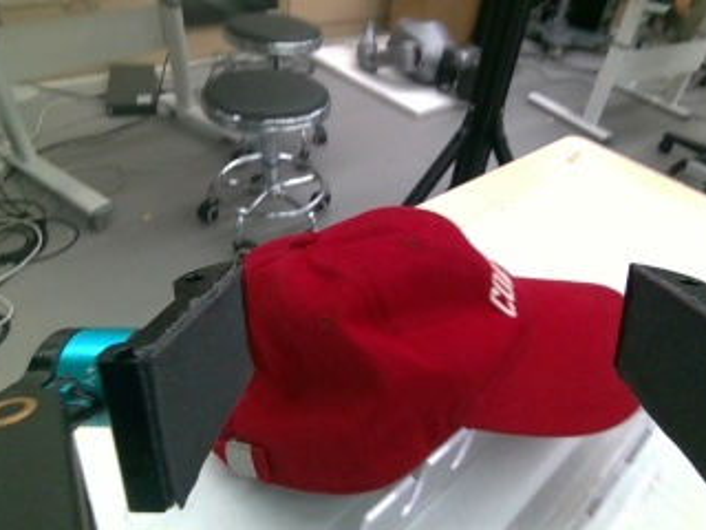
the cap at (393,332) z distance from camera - 227 mm
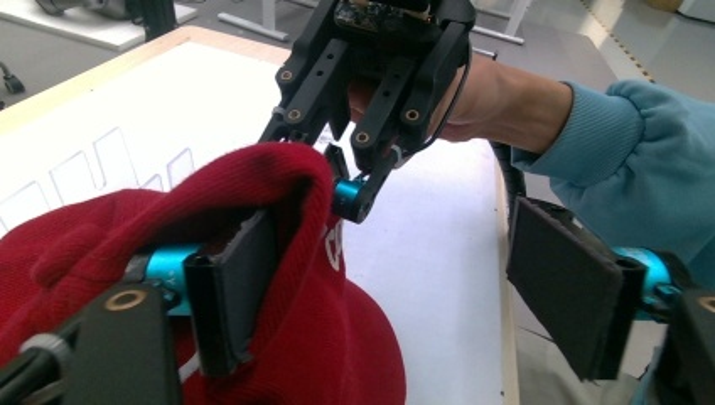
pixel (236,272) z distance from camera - 73 mm
